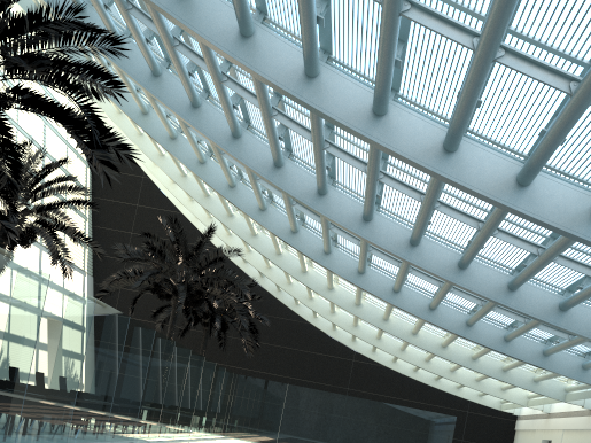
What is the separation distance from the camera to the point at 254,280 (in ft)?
142

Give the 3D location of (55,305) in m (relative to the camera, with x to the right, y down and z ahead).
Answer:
(-3.77, 1.32, 15.57)

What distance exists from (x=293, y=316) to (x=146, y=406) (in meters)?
19.5

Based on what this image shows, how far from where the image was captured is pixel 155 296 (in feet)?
142

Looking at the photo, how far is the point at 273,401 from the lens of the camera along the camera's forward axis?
4095 centimetres

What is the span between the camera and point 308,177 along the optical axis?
18.5 meters

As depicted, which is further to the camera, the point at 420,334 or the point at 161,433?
the point at 420,334

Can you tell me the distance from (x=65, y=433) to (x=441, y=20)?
10.9 metres

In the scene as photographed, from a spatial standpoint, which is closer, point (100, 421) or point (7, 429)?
point (7, 429)

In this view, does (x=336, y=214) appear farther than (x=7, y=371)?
Yes

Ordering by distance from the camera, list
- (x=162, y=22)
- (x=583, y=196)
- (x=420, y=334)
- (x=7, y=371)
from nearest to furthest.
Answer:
(x=583, y=196) < (x=7, y=371) < (x=162, y=22) < (x=420, y=334)

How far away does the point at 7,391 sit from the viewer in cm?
1395

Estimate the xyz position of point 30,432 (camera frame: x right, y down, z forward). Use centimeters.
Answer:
(-415, 327, 1524)

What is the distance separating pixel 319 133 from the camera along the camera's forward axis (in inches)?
582

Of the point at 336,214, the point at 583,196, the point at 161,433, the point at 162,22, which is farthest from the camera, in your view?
the point at 161,433

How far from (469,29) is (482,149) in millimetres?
3052

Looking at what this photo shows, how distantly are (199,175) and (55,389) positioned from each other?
9.69m

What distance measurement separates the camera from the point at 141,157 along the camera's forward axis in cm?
3784

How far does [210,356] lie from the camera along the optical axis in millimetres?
42763

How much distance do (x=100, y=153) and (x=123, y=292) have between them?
3122 cm

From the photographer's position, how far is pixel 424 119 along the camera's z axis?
12.3 metres

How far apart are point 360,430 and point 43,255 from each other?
14.6 m

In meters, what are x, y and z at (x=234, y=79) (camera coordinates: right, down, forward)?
(-0.94, -2.14, 15.83)
